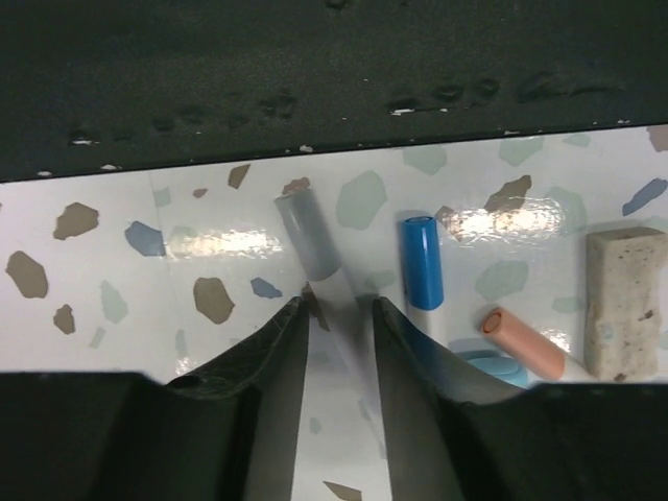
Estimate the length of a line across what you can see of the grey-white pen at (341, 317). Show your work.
Physical span ≈ 1.3 cm
Opposite edges: (329, 323), (360, 310)
Span in pixels = sqrt((360 - 329)^2 + (323 - 310)^2) = 34 px
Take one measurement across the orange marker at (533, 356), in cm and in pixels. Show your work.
Physical span ≈ 1.3 cm
Opposite edges: (526, 367), (547, 338)
Span in pixels = sqrt((547 - 526)^2 + (367 - 338)^2) = 36 px
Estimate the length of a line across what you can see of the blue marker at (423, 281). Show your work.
Physical span ≈ 1.2 cm
Opposite edges: (406, 283), (442, 280)
Span in pixels = sqrt((442 - 406)^2 + (283 - 280)^2) = 36 px
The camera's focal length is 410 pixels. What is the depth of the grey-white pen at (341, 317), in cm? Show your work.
Depth = focal length * physical span / span in pixels = 410 * 1.3 / 34 = 15.7 cm
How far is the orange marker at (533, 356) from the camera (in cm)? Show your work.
Depth = focal length * physical span / span in pixels = 410 * 1.3 / 36 = 14.8 cm
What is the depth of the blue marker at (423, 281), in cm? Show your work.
Depth = focal length * physical span / span in pixels = 410 * 1.2 / 36 = 13.7 cm
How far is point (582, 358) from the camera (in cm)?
15.5
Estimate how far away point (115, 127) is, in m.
0.135
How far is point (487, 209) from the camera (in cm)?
14.0
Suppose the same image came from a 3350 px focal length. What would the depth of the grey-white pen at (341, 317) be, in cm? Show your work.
Depth = focal length * physical span / span in pixels = 3350 * 1.3 / 34 = 128.1 cm
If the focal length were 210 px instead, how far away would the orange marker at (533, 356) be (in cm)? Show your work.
Depth = focal length * physical span / span in pixels = 210 * 1.3 / 36 = 7.6 cm
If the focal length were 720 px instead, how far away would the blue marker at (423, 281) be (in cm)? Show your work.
Depth = focal length * physical span / span in pixels = 720 * 1.2 / 36 = 24.0 cm
